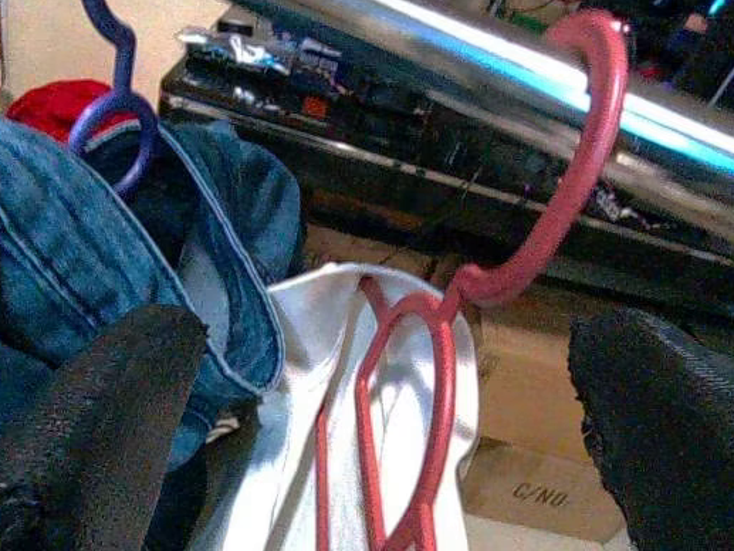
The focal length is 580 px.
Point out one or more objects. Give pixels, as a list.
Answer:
- red hanger (555, 208)

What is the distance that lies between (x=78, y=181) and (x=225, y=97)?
59.5cm

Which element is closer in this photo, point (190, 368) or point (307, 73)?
point (190, 368)

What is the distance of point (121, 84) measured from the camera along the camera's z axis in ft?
0.701

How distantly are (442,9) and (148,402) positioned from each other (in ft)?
0.364

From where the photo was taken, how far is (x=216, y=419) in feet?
0.867

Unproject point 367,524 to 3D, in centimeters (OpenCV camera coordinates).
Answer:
(0.0, 9.4, 21.7)

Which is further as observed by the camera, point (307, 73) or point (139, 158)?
point (307, 73)

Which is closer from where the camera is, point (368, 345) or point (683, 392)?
point (683, 392)

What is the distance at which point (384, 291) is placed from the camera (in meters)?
0.258

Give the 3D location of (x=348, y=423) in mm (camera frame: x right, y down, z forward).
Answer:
(-9, 68, 262)

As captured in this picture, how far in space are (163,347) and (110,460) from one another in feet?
0.069

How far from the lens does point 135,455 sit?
0.076 m

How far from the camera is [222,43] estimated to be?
32.19 inches

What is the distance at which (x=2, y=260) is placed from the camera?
7.03 inches

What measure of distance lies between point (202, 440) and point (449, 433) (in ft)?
0.409

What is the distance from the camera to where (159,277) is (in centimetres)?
21.5

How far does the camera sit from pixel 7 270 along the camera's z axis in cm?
18.1
